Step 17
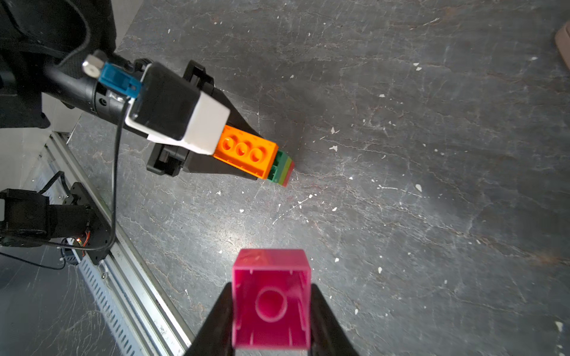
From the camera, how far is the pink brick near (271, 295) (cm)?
8.4 cm
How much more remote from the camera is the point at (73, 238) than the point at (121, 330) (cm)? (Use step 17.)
6.6 cm
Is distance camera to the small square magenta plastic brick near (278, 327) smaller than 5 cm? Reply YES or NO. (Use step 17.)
NO
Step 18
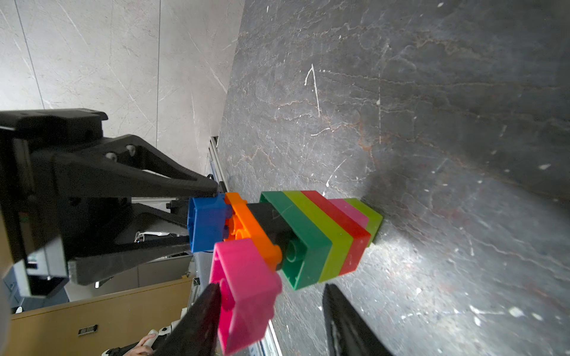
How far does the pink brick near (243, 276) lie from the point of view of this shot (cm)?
8.4 cm
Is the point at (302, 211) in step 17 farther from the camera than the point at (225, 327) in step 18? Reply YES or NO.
YES
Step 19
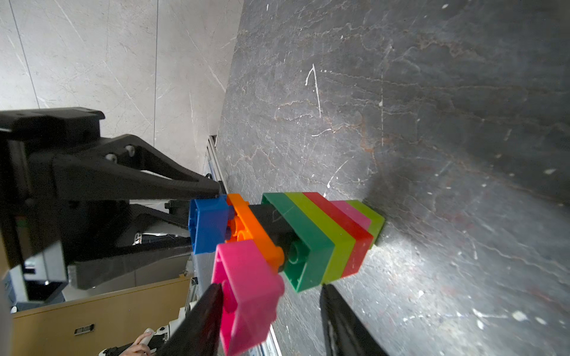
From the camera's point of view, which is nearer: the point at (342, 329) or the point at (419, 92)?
the point at (342, 329)
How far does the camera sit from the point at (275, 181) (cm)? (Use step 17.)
20.7 cm
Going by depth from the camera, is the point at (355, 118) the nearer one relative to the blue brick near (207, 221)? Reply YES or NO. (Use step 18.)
NO
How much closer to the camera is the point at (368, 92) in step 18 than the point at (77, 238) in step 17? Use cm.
23.1 cm
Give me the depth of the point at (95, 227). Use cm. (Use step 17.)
42.6 cm
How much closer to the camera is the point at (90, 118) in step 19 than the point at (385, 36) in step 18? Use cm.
5.4 cm
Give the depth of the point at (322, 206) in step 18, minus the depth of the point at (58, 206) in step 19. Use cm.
5.7 cm
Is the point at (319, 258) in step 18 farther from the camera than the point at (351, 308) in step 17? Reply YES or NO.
NO
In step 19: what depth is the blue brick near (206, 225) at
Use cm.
12.8 cm
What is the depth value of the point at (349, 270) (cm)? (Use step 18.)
14.8 cm
